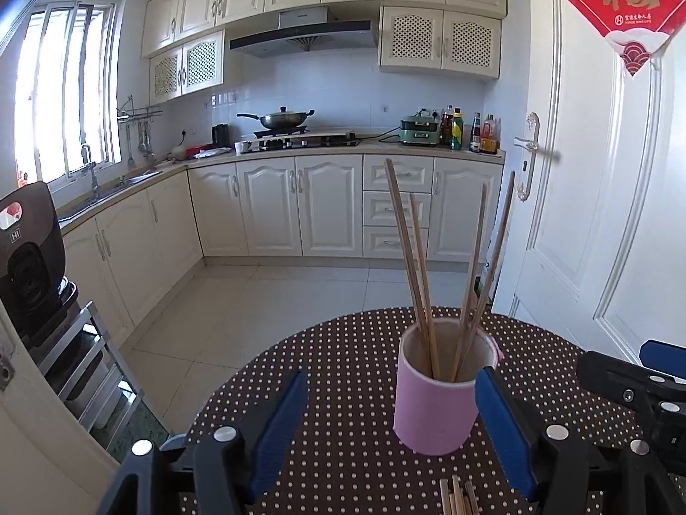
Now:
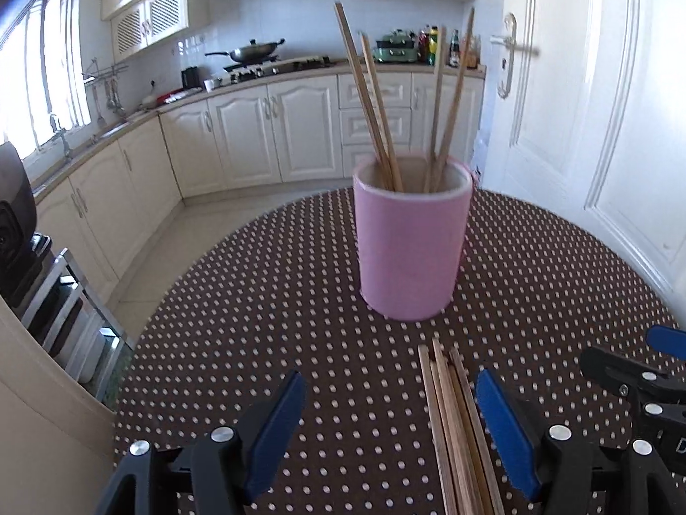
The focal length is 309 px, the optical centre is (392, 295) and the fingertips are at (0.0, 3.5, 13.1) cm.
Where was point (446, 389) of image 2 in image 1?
out of view
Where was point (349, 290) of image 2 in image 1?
[383, 425]
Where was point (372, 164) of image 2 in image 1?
[413, 331]
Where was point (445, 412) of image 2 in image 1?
out of view
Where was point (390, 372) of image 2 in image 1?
[417, 499]
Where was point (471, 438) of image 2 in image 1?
out of view
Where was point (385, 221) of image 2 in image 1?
[422, 395]
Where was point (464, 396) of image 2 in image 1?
out of view
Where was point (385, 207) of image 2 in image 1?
[424, 387]
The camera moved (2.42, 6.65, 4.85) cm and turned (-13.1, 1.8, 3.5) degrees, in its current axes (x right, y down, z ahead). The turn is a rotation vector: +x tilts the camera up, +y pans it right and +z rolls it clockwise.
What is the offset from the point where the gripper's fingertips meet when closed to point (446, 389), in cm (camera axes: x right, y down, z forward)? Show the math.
In image 1: out of view, so can't triangulate
Depth by eye ≈ 19.3 cm
Right of the camera ≈ 3.5 cm
Down from the camera ≈ 6.2 cm
Offset = (right, down, depth) - fingertips = (3.5, 6.2, 19.3) - (0.0, 3.5, 13.1) = (3.5, 2.7, 6.2) cm
Would the fingertips close on that exact spot? no
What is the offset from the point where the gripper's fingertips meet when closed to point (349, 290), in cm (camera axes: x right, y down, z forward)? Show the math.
In image 1: (383, 425)
Lens distortion: too large to triangulate
Depth by eye ≈ 27.0 cm
Right of the camera = (x - centre x) · depth / focal length = (349 - 392) · 27.0 / 309 = -3.8 cm
Down from the camera = (y - centre y) · depth / focal length = (290 - 295) · 27.0 / 309 = -0.4 cm
Offset = (right, down, depth) - fingertips = (-3.8, -0.4, 27.0) - (0.0, 3.5, 13.1) = (-3.8, -3.9, 13.9) cm
Would the fingertips close on that exact spot? no
